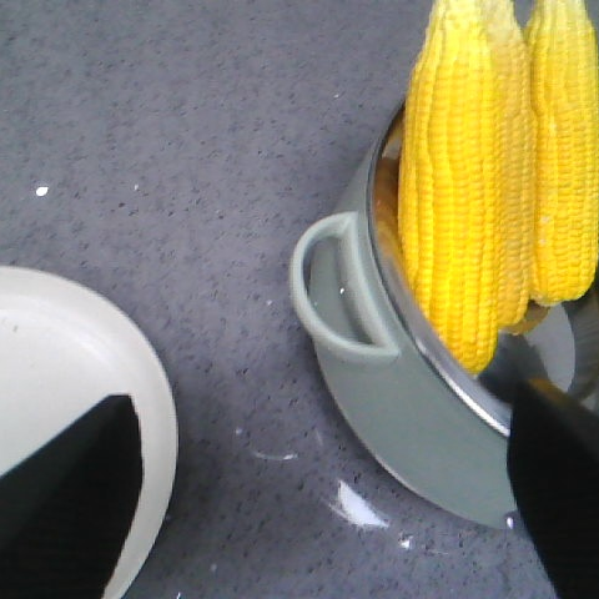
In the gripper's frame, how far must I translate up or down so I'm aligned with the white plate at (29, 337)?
Down: 3.4in.
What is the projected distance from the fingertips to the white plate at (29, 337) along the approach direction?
8.1in.
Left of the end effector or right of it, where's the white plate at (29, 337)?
Left.
